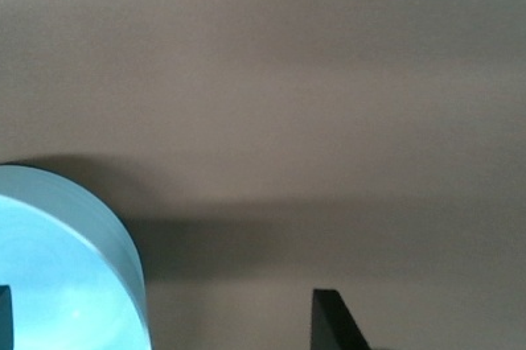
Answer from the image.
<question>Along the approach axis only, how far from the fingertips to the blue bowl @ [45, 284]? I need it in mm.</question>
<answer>47 millimetres</answer>
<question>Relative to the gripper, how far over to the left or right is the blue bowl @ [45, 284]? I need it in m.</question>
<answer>0.053 metres left</answer>
